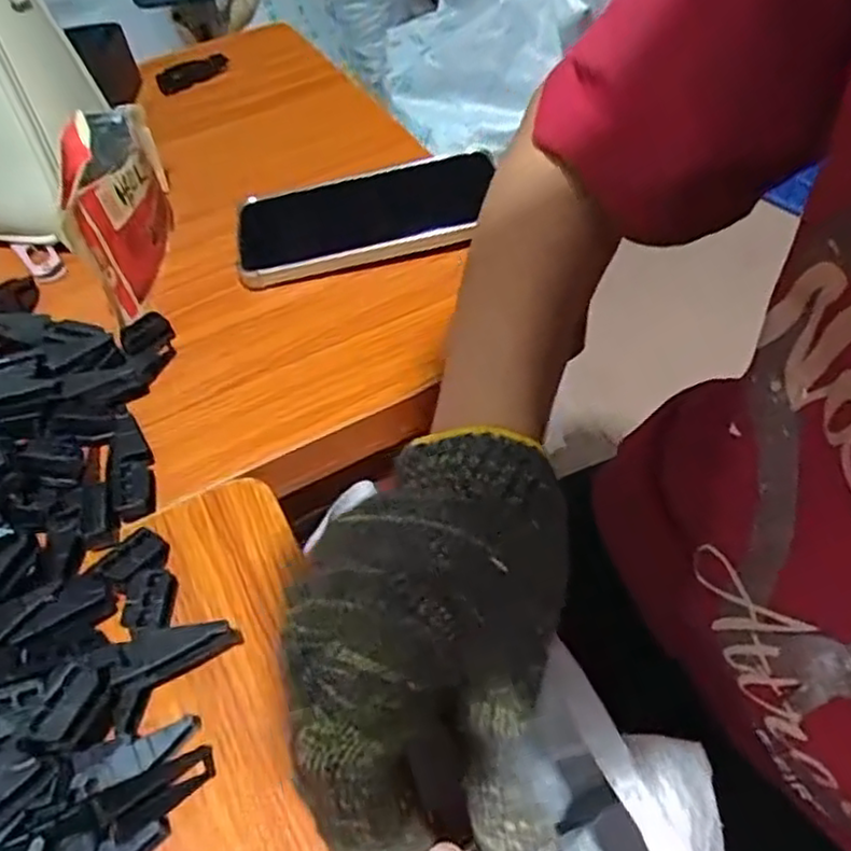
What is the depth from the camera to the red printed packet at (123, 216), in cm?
44.2
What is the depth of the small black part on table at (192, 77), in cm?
64.3
